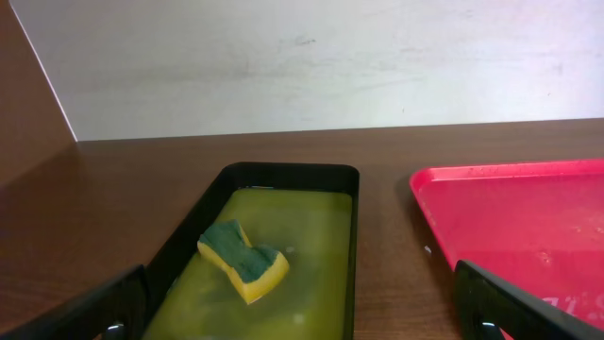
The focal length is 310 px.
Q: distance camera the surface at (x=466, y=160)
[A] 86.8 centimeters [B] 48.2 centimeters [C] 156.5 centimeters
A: B
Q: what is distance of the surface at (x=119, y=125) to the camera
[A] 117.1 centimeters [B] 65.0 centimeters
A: B
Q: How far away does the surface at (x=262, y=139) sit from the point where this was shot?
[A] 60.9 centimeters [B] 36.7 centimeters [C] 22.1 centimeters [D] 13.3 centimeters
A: A
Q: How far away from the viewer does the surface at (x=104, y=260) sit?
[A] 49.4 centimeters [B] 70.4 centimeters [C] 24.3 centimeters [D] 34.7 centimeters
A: D
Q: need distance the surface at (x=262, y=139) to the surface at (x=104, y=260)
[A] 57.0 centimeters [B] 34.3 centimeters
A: B
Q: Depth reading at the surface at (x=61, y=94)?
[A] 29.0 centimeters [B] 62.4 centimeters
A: B
